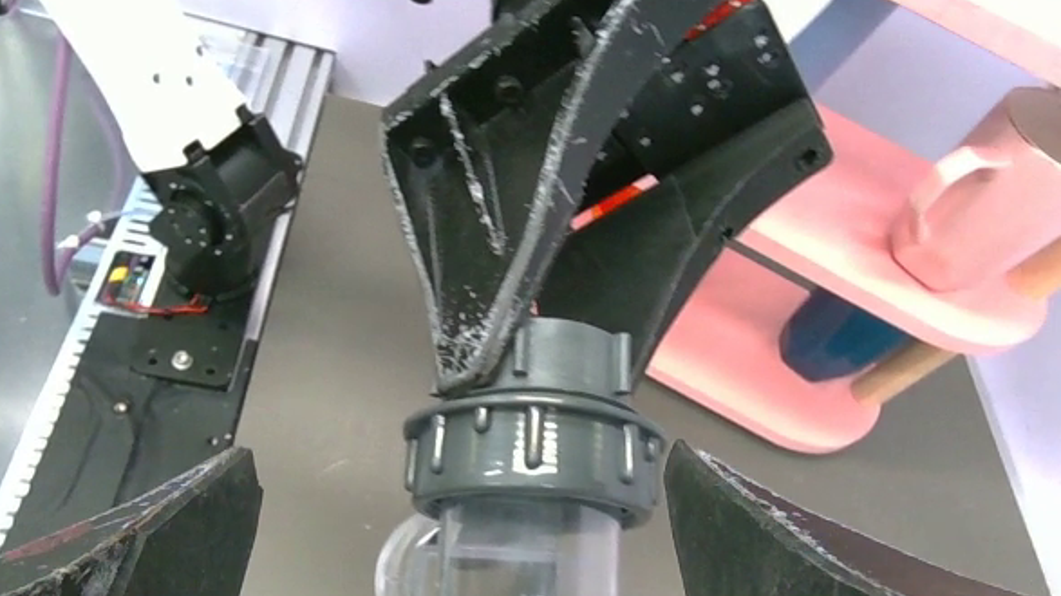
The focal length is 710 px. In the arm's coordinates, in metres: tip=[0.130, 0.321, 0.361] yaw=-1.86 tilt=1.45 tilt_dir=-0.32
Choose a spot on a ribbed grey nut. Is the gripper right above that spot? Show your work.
Ribbed grey nut: pixel (552, 430)
Spot straight below the gripper: (442, 498)
Error right in the image ≈ 0.020 m
Error up in the image ≈ 0.011 m
Image right, in the arm's axes = (cos(yaw), sin(yaw)) = (cos(-1.86), sin(-1.86)) = (-0.285, -0.958)
Image up, in the arm's axes = (-sin(yaw), cos(yaw)) = (0.958, -0.285)
Move = error right · image right + error up · image up = 0.020 · (-0.285, -0.958) + 0.011 · (0.958, -0.285) = (0.005, -0.022) m
Target = tip + move = (0.130, 0.321) + (0.005, -0.022) = (0.135, 0.299) m
Distance to move = √(0.005² + (-0.022)²) = 0.023 m
Lined up (within 0.02 m)? 0.023 ≥ 0.02, so no
